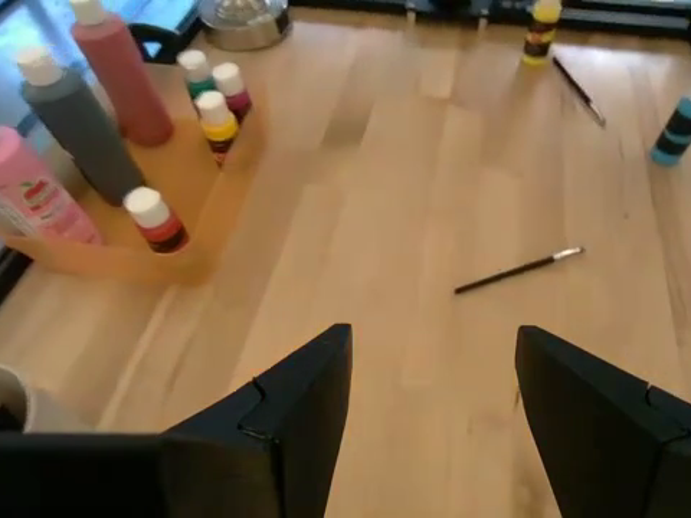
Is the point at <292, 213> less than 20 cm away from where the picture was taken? no
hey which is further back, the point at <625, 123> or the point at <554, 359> the point at <625, 123>
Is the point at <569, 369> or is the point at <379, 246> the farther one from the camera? the point at <379, 246>
